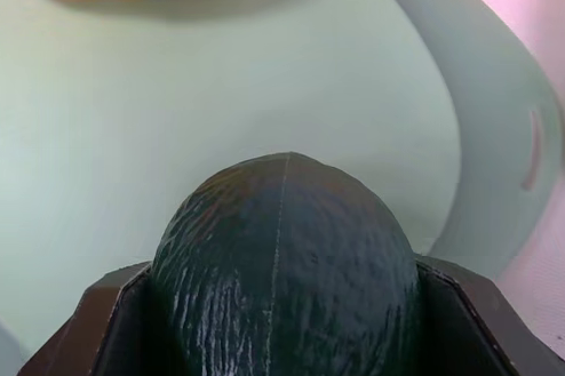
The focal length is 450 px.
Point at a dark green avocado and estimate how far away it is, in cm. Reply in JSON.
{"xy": [283, 303], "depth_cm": 6.5}
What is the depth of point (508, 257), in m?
0.136
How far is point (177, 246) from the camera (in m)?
0.079
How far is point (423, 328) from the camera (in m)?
0.079
